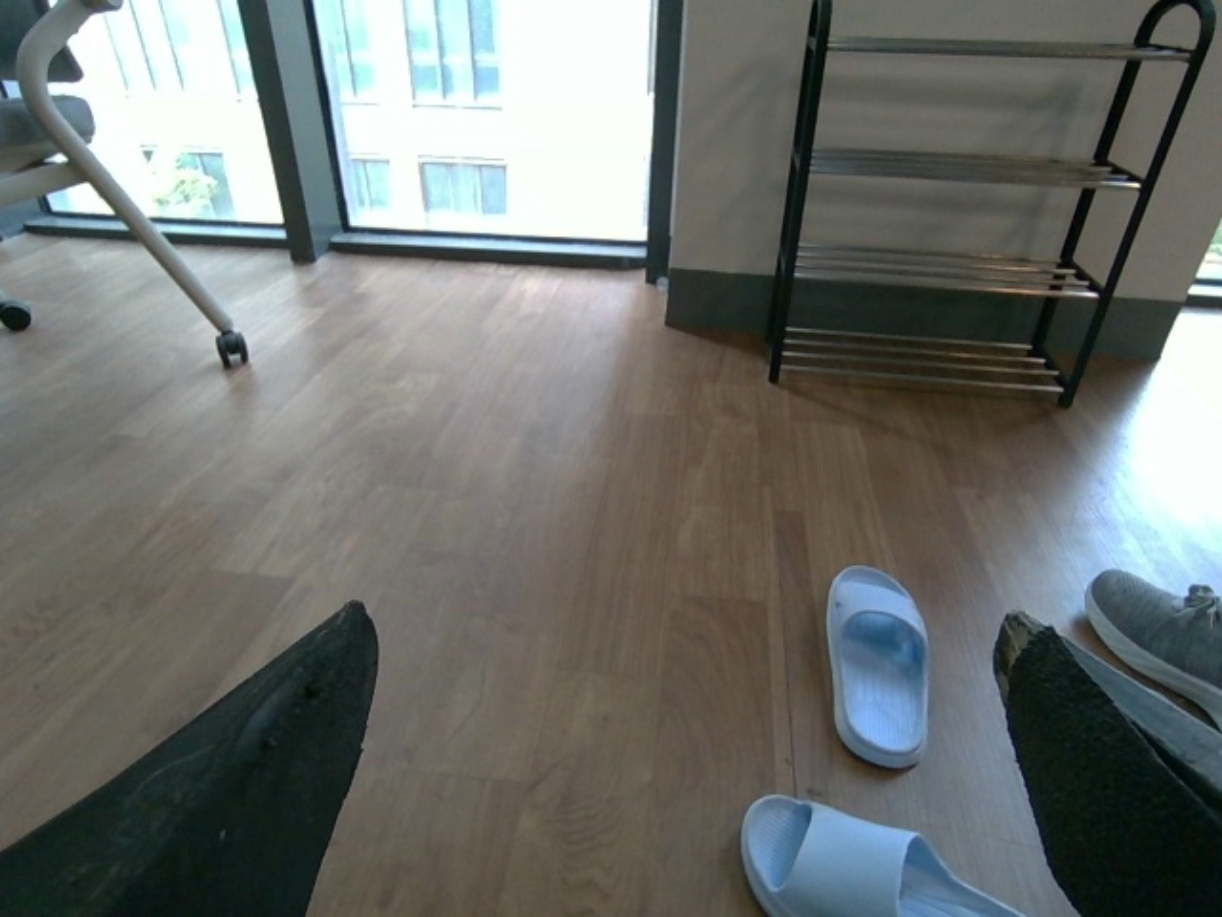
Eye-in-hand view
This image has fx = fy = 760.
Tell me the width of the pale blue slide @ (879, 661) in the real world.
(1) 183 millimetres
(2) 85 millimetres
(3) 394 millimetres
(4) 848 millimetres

(2) 85 millimetres

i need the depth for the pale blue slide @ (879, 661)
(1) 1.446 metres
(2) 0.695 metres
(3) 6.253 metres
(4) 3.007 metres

(2) 0.695 metres

